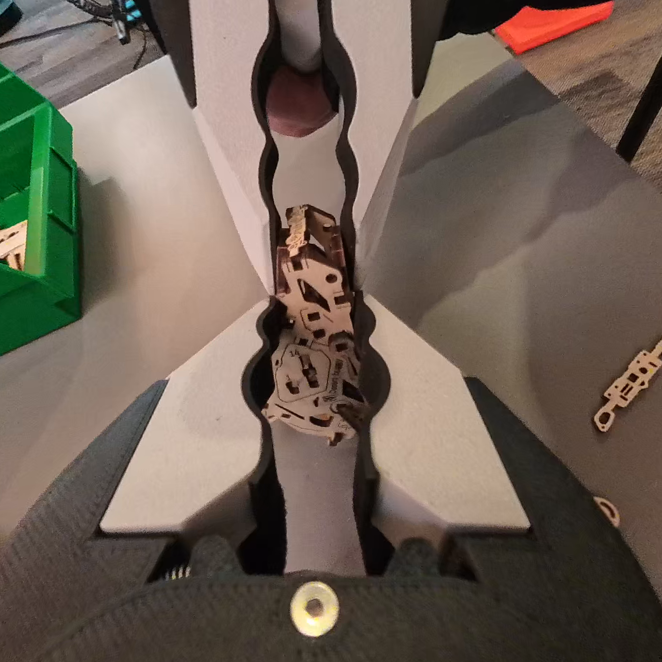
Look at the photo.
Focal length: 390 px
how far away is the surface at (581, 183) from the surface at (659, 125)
114.5 centimeters
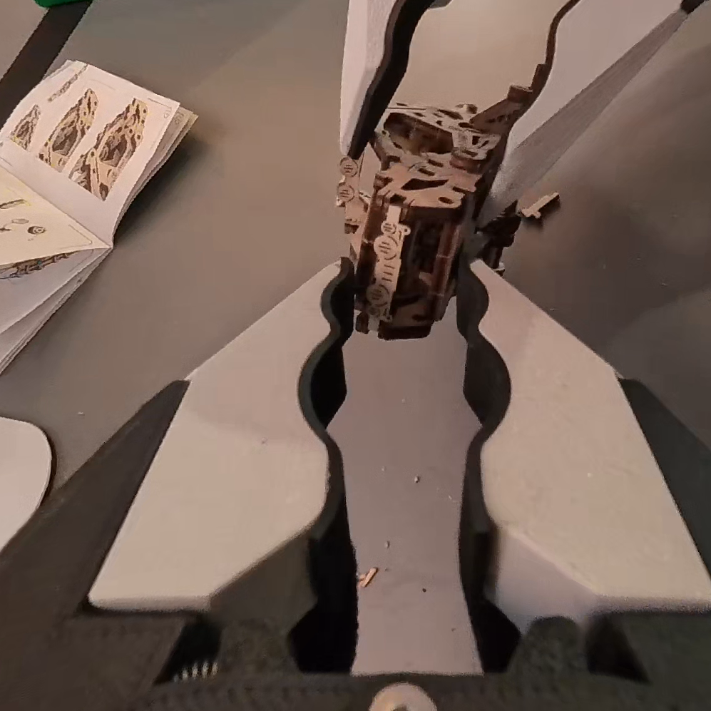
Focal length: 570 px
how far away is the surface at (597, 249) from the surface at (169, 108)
23.8 centimeters
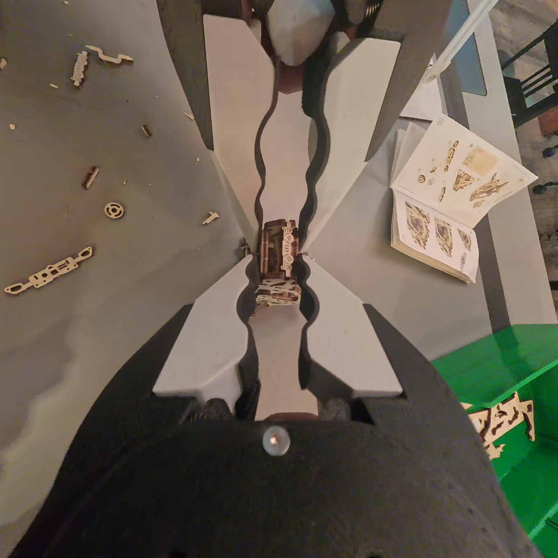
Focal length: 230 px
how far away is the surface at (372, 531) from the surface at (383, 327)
5.5 centimeters
